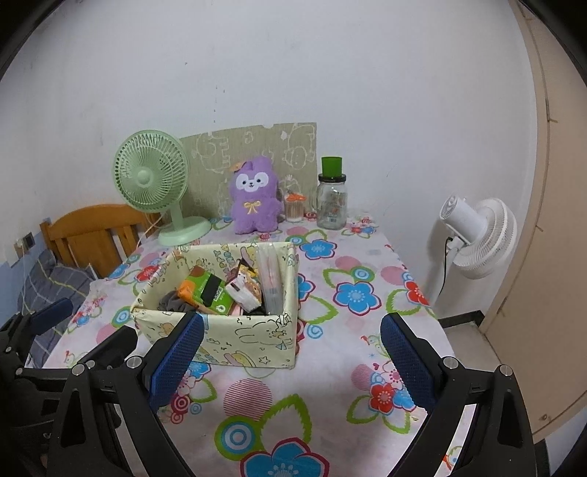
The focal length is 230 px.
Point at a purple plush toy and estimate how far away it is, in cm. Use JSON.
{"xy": [255, 209], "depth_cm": 57.1}
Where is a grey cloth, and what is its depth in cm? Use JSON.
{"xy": [170, 302], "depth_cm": 26.4}
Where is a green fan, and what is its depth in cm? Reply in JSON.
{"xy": [151, 166], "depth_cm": 42.0}
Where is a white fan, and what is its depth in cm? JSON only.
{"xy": [473, 260], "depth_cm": 52.3}
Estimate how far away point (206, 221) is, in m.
0.65
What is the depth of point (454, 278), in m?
0.87
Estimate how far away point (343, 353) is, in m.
0.27
